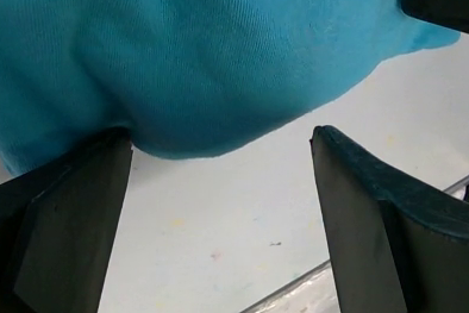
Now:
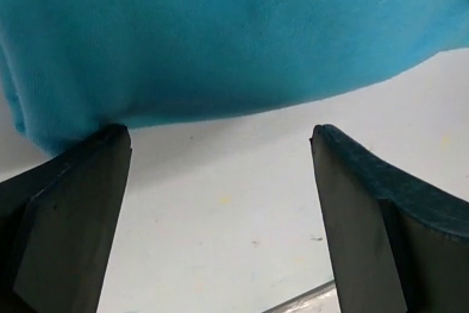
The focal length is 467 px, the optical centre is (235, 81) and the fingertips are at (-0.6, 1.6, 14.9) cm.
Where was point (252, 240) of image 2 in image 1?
[212, 253]
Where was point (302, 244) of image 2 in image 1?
[263, 250]
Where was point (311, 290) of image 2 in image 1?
[276, 291]
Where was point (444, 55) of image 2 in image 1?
[386, 62]
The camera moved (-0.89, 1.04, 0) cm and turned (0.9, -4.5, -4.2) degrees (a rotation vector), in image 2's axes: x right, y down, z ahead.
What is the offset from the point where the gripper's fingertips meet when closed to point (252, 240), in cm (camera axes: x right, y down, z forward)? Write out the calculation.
Same point in image 1: (212, 253)
Lens distortion: small
With the camera's turn undone = (212, 253) rotated by (-0.9, 4.5, 4.2) degrees = (236, 260)
Disparity in y = 260 - 240 = 20 px
Pixels from centre = 260 - 81 = 179 px
Depth = (focal length × move down - pixels from centre × move ahead) / disparity = (467 × 1.04 - 179 × 0) / 20 = (485.68 - 0) / 20 = 485.68 / 20 = 24.3 cm
Right of the camera = (x - centre x) × depth / focal length = (252 - 235) × 24.3 / 467 = 0.9 cm
Down from the camera = (y - centre y) × depth / focal length = (240 - 81) × 24.3 / 467 = 8.3 cm
Offset = (right, down, depth) - fingertips = (0.9, 8.3, 24.3) - (-0.6, 1.6, 14.9) = (1.5, 6.7, 9.4) cm
Would closing now pinch that exact spot? no
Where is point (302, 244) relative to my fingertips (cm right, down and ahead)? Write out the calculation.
Same point in image 1: (263, 250)
Lens distortion: small
With the camera's turn undone = (263, 250) rotated by (-0.9, 4.5, 4.2) degrees = (287, 263)
Disparity in y = 263 - 244 = 19 px
Pixels from centre = 263 - 81 = 182 px
Depth = (focal length × move down - pixels from centre × move ahead) / disparity = (467 × 1.04 - 182 × 0) / 19 = (485.68 - 0) / 19 = 485.68 / 19 = 25.6 cm
Right of the camera = (x - centre x) × depth / focal length = (302 - 235) × 25.6 / 467 = 3.7 cm
Down from the camera = (y - centre y) × depth / focal length = (244 - 81) × 25.6 / 467 = 8.9 cm
Offset = (right, down, depth) - fingertips = (3.7, 8.9, 25.6) - (-0.6, 1.6, 14.9) = (4.3, 7.3, 10.7) cm
Would closing now pinch that exact spot? no
